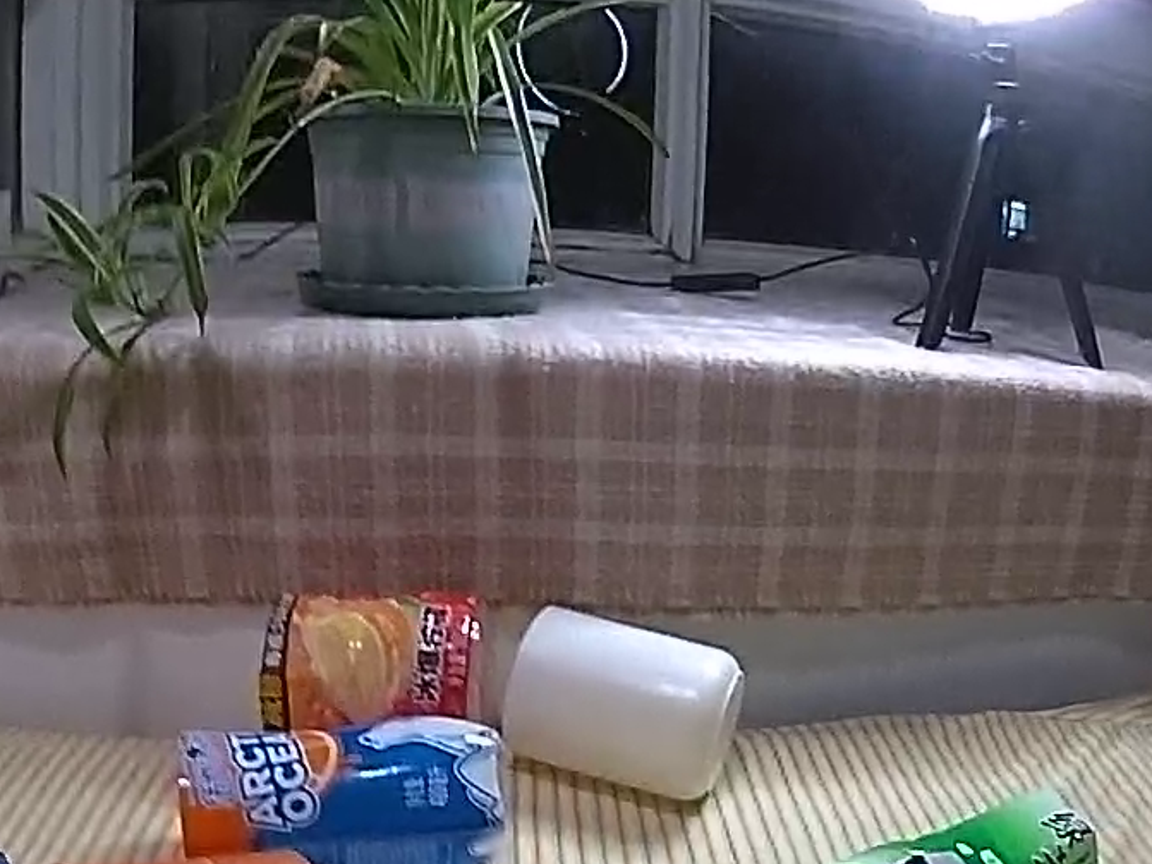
Width across the white cup, please. Measure in mm. Just the number. 69
How far is the white cup from me, looking through this camera? Measure in mm. Just the number. 448
how long is the white cup actually, not in the image
Measure in mm. Just the number. 102
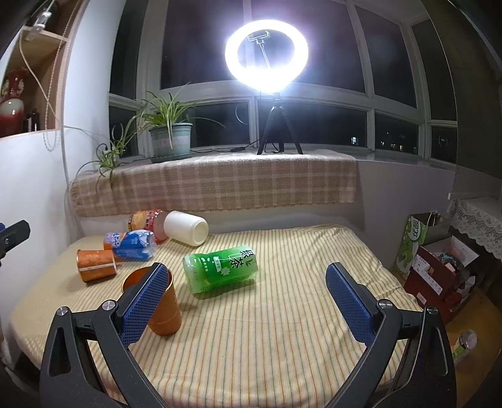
Width across the green bottle, please. Measure in mm. Just the number. 56
How far is the orange paper cup @ (x=164, y=322) from me, looking through this camera? Measure in mm. Just the number. 199
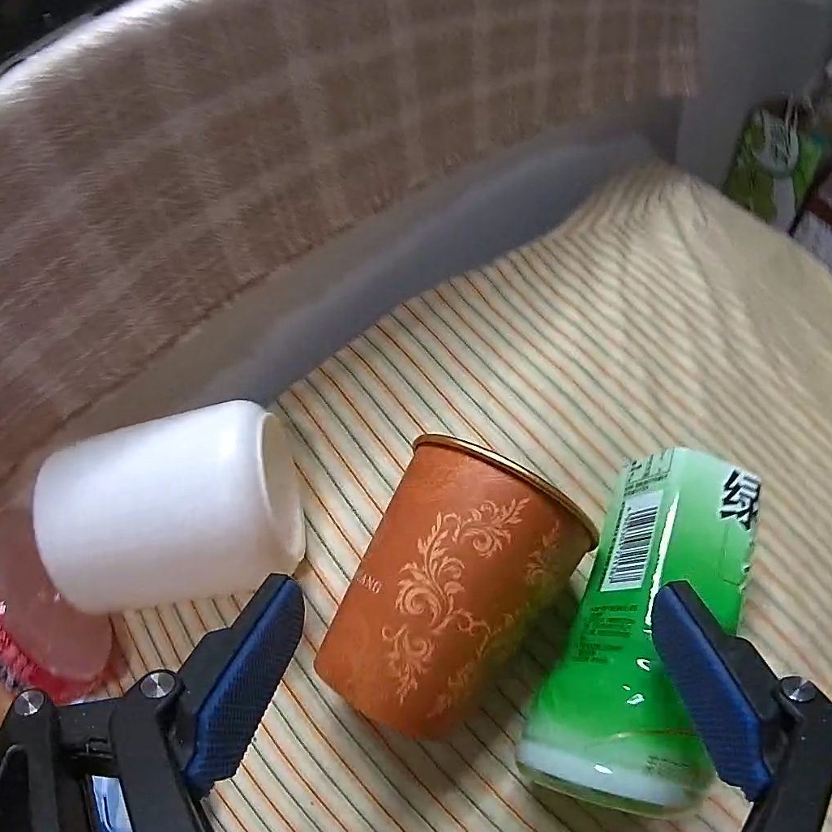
Width across the orange cup @ (x=476, y=543), please. Measure in mm. Just the number. 53
How far is the white cup @ (x=183, y=506) from me, looking through this camera? Measure in mm. Just the number. 139
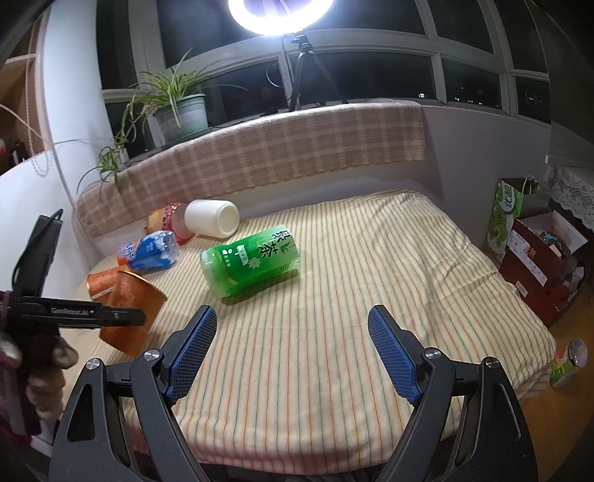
How far is the white cup @ (x=213, y=218) from me, looking through this camera? Measure in mm. Just the number. 383
